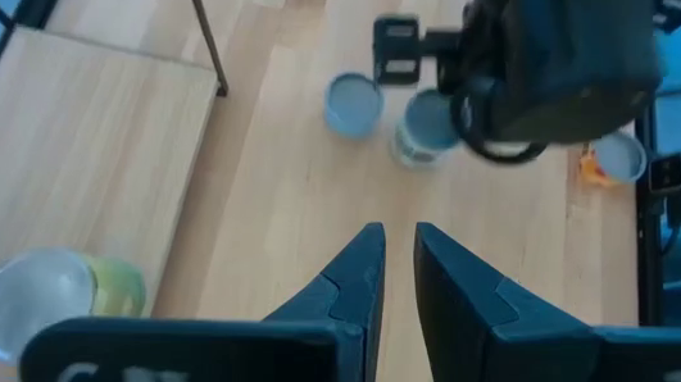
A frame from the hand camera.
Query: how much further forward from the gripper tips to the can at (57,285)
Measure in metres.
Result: 0.122 m.
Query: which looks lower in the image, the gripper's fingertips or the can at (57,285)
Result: The can at (57,285).
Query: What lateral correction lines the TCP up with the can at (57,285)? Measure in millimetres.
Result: 202 mm left.
